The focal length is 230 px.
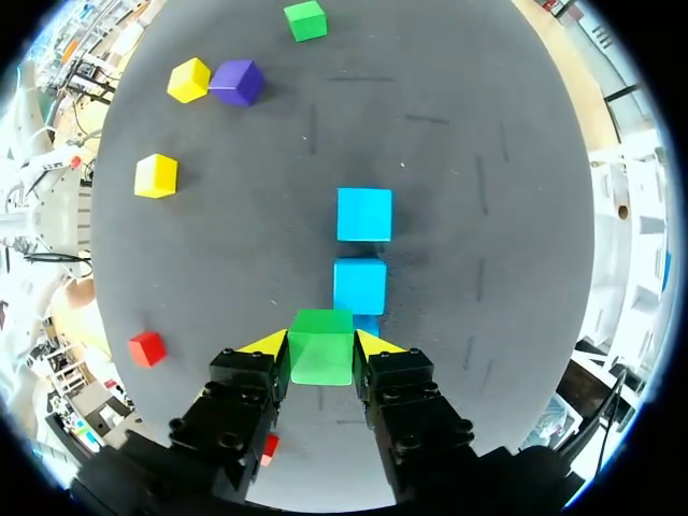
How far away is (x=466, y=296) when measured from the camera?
0.152 meters

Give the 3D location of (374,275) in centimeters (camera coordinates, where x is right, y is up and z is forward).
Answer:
(2.5, -1.4, 12.7)

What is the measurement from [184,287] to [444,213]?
0.729 ft

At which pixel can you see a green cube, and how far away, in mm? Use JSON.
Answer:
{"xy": [320, 344], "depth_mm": 90}

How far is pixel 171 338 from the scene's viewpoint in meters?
0.181

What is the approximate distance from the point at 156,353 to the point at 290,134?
24.9cm

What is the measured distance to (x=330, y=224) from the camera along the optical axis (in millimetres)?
156

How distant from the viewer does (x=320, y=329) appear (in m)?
0.094

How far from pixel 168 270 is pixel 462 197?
0.257m

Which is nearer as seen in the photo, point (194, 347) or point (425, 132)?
point (425, 132)

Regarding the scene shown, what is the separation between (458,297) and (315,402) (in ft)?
0.498

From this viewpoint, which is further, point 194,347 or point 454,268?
point 194,347

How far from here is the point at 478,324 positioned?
152 millimetres

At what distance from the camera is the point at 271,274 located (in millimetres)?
163

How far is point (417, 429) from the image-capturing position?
0.152ft

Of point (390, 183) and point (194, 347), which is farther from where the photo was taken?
point (194, 347)

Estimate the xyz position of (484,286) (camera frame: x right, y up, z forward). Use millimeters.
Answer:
(122, -28, 149)

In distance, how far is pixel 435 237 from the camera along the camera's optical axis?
150mm
